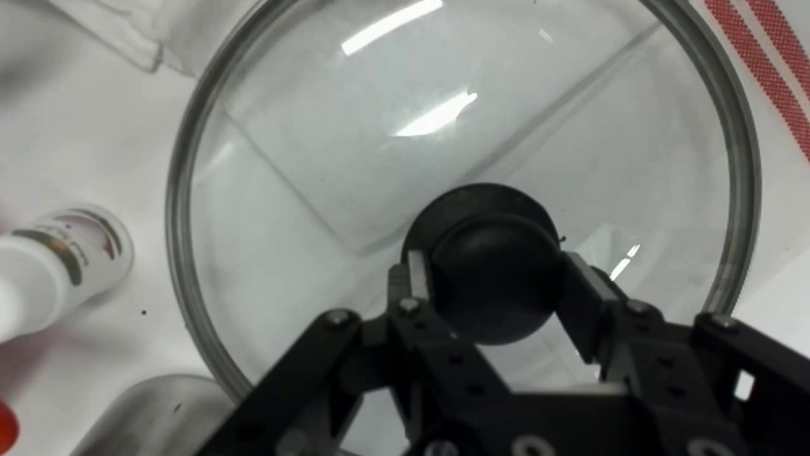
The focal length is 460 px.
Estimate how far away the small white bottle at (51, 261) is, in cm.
18.7
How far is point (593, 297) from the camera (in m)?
0.136
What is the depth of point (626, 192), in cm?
23.3
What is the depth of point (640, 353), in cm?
10.0
